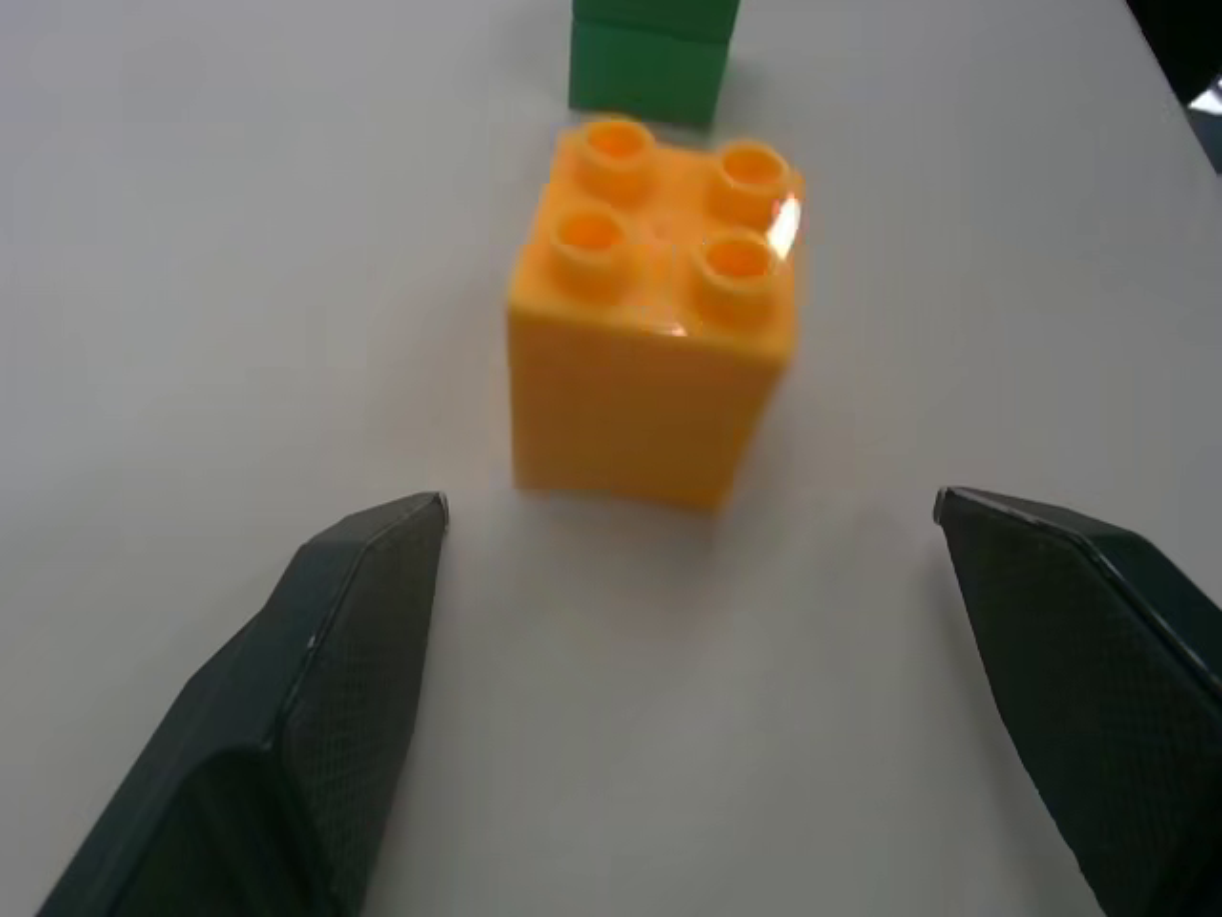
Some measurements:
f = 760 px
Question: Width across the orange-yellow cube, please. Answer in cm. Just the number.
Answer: 3.0

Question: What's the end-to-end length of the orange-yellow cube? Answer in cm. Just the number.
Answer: 4.5

